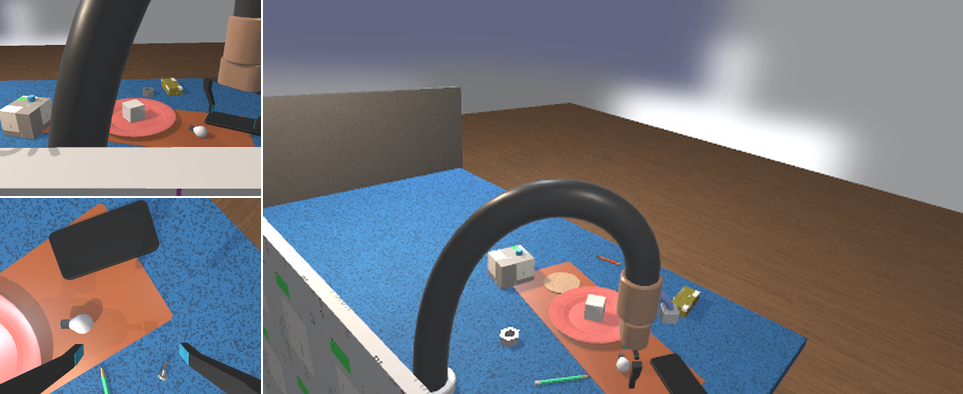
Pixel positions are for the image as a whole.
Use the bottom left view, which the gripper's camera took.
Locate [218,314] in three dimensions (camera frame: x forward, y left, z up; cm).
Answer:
(19.4, -13.5, -2.9)

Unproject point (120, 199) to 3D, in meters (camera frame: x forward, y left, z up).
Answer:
(0.185, 0.015, 0.141)

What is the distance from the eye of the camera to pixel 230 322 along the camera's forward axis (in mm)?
194

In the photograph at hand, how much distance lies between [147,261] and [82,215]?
0.12 metres

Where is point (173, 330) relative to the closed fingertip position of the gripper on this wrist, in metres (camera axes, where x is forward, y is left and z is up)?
(0.079, -0.066, -0.005)

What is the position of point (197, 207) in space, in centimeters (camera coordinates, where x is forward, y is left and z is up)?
(18.3, -9.7, 12.8)

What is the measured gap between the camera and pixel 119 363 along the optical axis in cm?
20.4

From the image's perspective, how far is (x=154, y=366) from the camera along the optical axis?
0.665 feet

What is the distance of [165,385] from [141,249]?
0.711ft

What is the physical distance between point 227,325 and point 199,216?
16.9 cm

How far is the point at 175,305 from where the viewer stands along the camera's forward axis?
19.4cm

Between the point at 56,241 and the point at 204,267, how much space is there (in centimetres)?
22.0

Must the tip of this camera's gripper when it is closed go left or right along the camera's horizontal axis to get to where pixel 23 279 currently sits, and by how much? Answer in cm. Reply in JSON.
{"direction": "left", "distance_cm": 16.7}

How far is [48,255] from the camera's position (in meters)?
0.19

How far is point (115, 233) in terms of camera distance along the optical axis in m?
0.18

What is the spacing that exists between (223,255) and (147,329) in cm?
15.8

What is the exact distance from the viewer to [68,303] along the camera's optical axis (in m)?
0.20

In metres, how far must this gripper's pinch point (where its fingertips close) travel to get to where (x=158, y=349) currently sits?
0.10

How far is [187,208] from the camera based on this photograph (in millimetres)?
183

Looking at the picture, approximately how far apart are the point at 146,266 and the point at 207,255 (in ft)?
0.30

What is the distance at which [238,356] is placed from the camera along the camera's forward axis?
0.649 ft

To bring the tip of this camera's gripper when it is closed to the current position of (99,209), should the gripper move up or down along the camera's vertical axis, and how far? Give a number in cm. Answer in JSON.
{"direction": "up", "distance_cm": 17.6}
